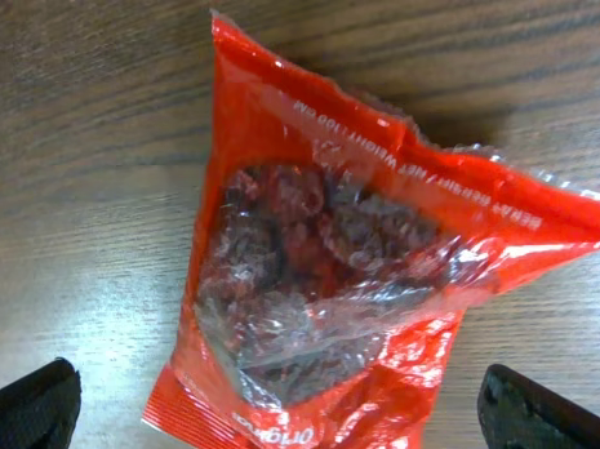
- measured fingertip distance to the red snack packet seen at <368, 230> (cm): 4
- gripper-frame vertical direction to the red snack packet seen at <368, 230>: up
